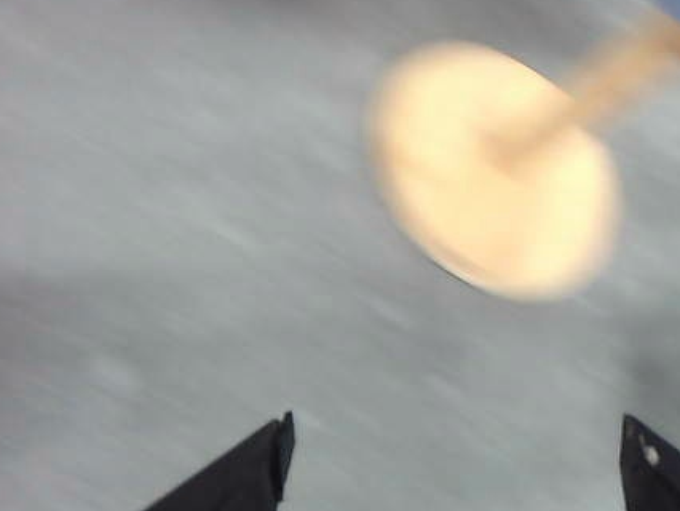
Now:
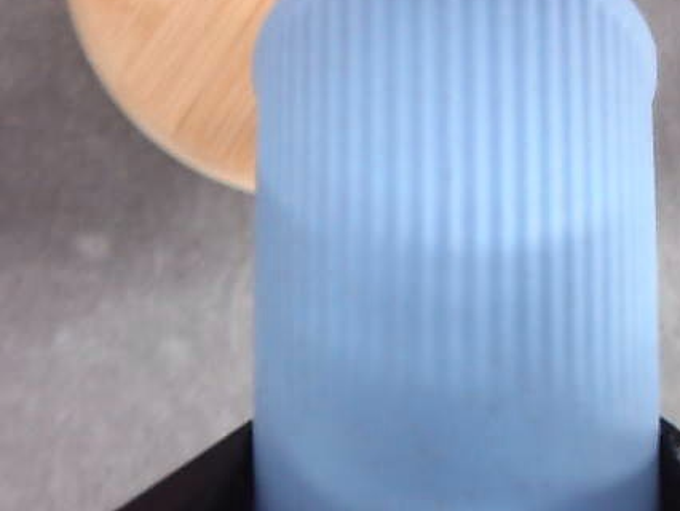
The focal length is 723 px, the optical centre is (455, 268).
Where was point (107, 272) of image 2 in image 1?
[405, 335]
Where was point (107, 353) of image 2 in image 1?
[408, 390]
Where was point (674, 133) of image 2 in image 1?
out of view
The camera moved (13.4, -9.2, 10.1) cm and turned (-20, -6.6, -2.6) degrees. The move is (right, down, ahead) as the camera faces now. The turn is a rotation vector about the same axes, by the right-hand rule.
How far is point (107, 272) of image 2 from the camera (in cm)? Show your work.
Same point in image 1: (405, 335)
Lens distortion: small
Without the rotation = (405, 335) rotated by (20, 6.6, 2.6) degrees = (492, 78)
Shift in x = 492 − 107 = 385 px
Pixels from centre = 492 − 455 = 37 px
Depth = (focal length × move right − pixels from centre × move ahead) / shift = (723 × 13.4 − 37 × 10.1) / 385 = (9688.2 − 373.7) / 385 = 9314.5 / 385 = 24.2 cm
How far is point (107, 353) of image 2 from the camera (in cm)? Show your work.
Same point in image 1: (408, 390)
Lens distortion: small
Without the rotation = (408, 390) rotated by (20, 6.6, 2.6) degrees = (492, 134)
Shift in x = 492 − 107 = 385 px
Pixels from centre = 492 − 455 = 37 px
Depth = (focal length × move right − pixels from centre × move ahead) / shift = (723 × 13.4 − 37 × 10.1) / 385 = (9688.2 − 373.7) / 385 = 9314.5 / 385 = 24.2 cm
